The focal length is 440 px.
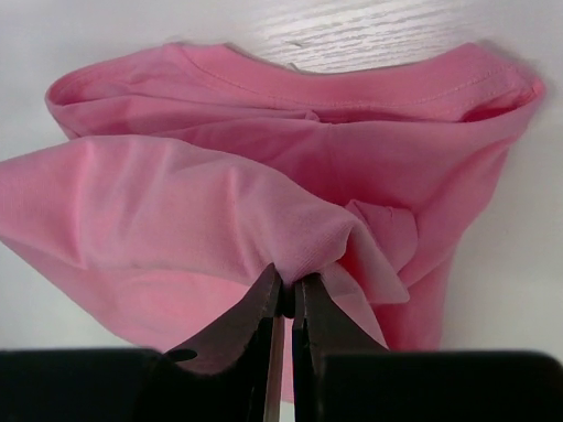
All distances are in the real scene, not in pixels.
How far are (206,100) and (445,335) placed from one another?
0.634 feet

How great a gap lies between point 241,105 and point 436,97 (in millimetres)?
101

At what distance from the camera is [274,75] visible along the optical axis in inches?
8.79

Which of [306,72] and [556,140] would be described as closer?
[556,140]

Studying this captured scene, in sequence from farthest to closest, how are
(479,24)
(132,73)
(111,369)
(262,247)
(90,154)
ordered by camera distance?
(132,73) → (90,154) → (479,24) → (262,247) → (111,369)

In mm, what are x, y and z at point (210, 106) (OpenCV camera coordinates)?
(-38, -57, 240)

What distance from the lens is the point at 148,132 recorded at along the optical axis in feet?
0.840

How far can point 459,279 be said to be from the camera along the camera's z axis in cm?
23.3

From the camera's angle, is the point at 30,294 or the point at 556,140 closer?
the point at 556,140

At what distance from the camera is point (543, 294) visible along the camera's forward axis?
214 mm

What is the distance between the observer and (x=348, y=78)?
0.208m

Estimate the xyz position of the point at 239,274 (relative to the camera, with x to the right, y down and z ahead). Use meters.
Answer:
(-0.016, 0.024, 0.167)

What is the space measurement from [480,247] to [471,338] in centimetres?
6.2

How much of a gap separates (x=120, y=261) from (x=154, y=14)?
14.5 cm

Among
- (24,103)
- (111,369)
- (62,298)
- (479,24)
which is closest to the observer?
(111,369)

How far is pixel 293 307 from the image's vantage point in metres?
0.101

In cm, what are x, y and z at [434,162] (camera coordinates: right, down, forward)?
(6.8, -2.2, 19.1)

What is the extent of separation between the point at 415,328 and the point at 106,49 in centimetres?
25.4

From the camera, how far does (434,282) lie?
229 mm

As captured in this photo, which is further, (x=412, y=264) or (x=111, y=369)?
(x=412, y=264)

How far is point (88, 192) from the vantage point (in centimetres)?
20.8

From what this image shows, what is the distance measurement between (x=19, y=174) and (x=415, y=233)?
0.627 feet

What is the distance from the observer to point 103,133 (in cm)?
26.2
